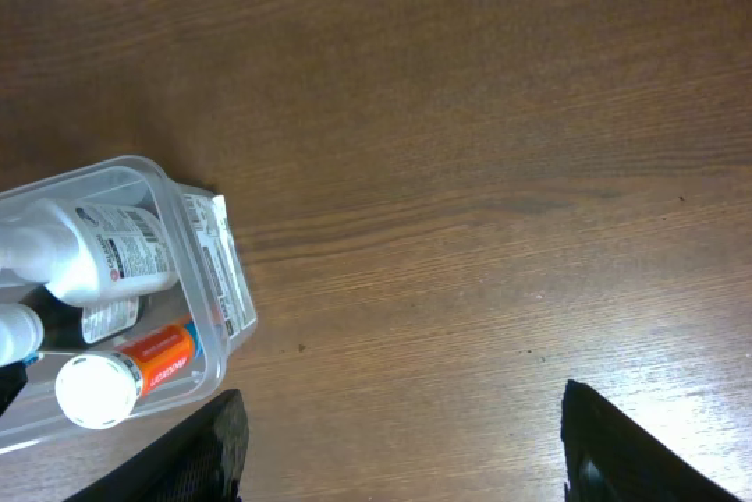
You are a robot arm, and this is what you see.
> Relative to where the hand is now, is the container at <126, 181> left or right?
left
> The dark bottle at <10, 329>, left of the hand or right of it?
left
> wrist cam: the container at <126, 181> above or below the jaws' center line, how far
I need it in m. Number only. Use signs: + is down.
-0.005
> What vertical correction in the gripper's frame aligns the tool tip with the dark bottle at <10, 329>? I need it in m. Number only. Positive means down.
0.057
